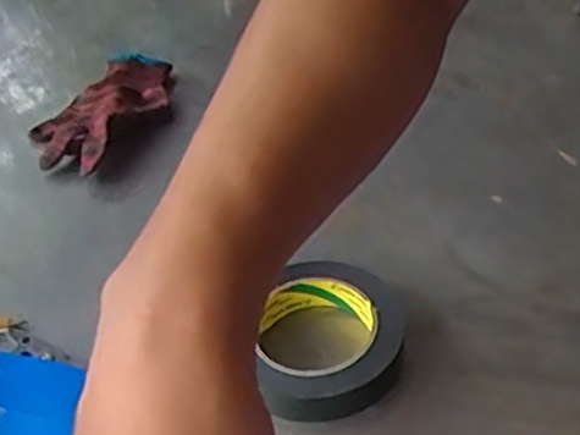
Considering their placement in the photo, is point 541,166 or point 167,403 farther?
point 541,166

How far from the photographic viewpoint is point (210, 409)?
9.77 inches

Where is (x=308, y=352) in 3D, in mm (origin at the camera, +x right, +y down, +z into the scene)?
(12, 90, 505)

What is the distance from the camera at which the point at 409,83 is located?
14.34 inches

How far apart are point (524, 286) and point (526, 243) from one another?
5.1cm

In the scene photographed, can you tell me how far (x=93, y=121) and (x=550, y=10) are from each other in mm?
525

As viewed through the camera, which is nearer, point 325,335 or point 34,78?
point 325,335

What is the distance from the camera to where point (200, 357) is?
251 mm

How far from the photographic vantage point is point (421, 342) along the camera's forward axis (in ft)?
1.611

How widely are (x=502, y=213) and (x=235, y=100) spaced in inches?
13.08

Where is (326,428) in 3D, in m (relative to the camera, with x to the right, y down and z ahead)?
(0.022, 0.126, 0.454)

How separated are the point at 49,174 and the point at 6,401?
0.255m

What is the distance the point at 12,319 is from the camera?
546 mm

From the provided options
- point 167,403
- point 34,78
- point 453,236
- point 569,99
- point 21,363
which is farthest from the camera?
point 34,78

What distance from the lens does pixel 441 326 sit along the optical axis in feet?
1.641

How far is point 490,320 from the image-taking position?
0.503 metres

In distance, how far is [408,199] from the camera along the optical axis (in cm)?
59.3

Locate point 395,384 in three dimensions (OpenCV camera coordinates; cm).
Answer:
(6.5, 10.4, 47.2)

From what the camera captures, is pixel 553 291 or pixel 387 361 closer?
pixel 387 361

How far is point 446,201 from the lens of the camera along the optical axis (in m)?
0.595

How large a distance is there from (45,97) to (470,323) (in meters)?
0.587

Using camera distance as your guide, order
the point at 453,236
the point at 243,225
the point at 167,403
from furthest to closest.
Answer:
the point at 453,236, the point at 243,225, the point at 167,403

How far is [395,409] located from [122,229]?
11.11 inches
